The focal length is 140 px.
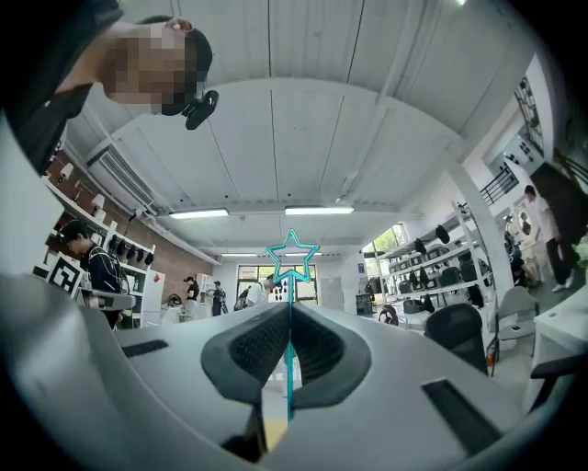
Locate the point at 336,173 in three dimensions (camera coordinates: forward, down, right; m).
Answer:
(2.044, -0.940, 0.707)

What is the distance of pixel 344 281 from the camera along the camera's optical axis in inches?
221.50

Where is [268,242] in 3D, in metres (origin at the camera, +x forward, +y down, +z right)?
(4.528, 0.322, -0.774)

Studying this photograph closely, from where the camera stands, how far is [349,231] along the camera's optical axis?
3.975 metres

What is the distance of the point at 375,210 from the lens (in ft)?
8.873

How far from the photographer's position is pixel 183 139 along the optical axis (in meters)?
1.343

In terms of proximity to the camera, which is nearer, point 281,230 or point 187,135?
point 187,135

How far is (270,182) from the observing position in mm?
2219

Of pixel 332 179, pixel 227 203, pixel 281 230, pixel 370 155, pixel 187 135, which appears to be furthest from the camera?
pixel 281 230

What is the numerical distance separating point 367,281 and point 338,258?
1733 mm

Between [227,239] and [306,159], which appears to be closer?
[306,159]

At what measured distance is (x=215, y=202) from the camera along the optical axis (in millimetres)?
2621

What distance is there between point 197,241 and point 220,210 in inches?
121.03

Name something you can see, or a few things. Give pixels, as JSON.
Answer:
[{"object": "thin teal star stick", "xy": [289, 359]}]

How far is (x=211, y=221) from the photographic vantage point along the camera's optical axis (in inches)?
127.36

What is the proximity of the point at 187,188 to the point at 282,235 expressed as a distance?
2.697 m

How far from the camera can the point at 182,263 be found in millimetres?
3828

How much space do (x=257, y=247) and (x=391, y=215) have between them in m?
4.058
